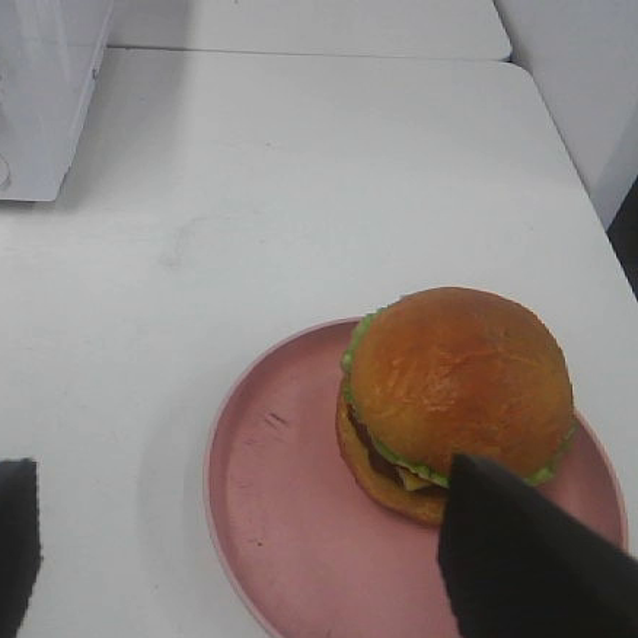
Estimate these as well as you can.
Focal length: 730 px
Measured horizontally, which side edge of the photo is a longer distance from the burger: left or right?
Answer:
left
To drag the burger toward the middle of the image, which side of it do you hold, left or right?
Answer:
left
